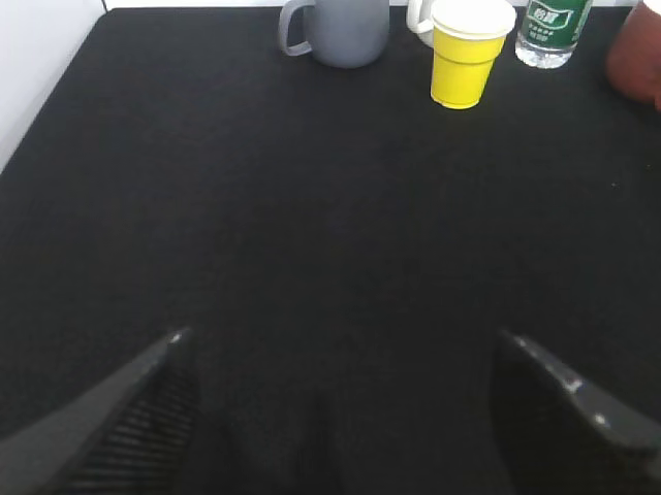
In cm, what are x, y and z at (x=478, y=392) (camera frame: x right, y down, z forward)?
(8.4, 9.2, 28.9)

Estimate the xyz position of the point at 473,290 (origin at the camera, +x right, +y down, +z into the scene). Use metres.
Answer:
(0.094, 0.039, 0.335)

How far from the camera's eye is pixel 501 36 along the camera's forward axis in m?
0.423

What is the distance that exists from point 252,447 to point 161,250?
0.155 metres

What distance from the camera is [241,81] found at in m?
0.501

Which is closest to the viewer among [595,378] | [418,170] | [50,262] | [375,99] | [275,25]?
[595,378]

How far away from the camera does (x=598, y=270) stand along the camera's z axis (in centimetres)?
34.6

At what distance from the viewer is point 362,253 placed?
35.6 centimetres

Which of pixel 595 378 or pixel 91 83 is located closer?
pixel 595 378

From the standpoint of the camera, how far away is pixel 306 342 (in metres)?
0.309

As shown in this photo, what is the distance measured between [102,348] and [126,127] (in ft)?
0.723

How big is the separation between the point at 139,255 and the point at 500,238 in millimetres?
255

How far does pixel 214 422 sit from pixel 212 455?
0.017 meters

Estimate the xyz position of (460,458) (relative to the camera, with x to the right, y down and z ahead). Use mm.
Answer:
(67, 118, 265)

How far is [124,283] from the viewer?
1.112 feet

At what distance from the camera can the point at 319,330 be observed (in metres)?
0.315

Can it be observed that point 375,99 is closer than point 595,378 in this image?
No

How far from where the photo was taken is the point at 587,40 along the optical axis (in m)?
0.566

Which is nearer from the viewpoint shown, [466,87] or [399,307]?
[399,307]

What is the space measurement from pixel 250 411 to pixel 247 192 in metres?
0.175

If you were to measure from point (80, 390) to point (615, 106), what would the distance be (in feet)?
1.623

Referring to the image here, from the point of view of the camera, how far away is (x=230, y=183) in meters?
0.403

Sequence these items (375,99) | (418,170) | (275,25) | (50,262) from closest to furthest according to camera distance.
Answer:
(50,262), (418,170), (375,99), (275,25)
